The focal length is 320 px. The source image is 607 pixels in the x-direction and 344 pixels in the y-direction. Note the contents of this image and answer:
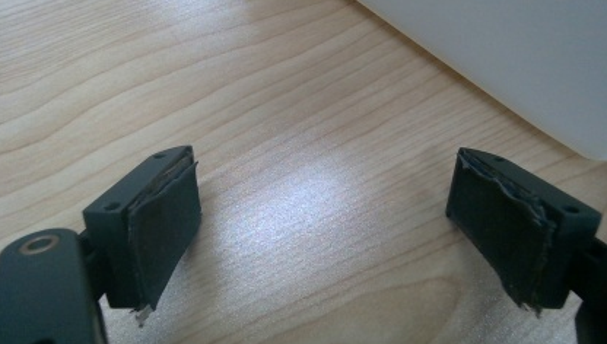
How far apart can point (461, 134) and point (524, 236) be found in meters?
0.058

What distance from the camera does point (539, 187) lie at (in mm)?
74

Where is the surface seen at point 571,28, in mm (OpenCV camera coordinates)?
(79, -43, 93)

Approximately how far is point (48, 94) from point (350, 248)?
13.0 cm

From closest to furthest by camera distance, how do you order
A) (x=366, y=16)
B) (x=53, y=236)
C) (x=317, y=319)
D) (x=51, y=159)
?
(x=53, y=236), (x=317, y=319), (x=51, y=159), (x=366, y=16)

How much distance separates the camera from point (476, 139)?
0.119 meters

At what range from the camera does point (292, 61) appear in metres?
0.134

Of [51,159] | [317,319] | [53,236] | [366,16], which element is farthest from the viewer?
[366,16]

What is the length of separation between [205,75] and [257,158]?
1.78 inches

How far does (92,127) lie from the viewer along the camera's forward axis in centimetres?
11.8

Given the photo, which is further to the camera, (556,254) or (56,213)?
(56,213)

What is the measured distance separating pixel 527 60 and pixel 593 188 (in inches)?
2.02

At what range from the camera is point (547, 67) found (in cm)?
10.4

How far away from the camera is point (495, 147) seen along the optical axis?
118 millimetres

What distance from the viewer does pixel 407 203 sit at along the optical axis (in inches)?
4.22

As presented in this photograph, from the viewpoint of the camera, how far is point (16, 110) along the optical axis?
4.74 inches

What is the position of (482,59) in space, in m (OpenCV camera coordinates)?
(0.067, -0.042, 0.118)

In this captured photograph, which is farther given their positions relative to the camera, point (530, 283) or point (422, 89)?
point (422, 89)

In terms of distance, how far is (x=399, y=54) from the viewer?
137 millimetres

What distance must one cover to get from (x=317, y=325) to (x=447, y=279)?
0.042 metres

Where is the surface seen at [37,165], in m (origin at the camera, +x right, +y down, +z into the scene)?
(-0.094, -0.002, 0.110)

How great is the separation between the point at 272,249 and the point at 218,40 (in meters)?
0.095

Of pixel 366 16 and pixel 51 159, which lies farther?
pixel 366 16
